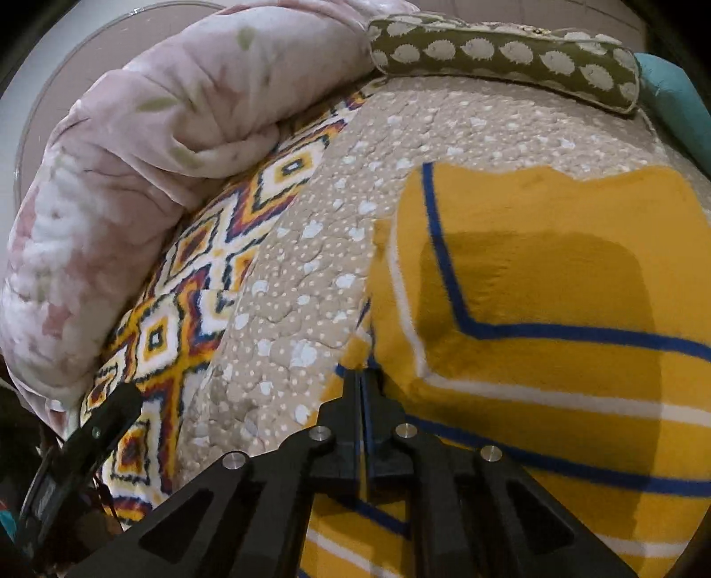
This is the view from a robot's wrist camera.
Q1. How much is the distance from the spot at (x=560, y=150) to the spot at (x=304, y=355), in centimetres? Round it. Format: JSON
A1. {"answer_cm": 27}

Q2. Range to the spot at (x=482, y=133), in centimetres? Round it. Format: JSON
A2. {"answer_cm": 20}

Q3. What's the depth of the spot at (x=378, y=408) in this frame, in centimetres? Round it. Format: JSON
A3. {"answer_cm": 9}

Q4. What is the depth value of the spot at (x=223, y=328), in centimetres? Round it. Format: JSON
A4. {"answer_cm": 19}

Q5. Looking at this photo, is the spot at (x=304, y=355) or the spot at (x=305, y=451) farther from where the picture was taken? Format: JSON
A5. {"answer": "spot at (x=304, y=355)"}

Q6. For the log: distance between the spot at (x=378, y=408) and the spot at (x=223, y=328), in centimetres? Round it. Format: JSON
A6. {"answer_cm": 14}

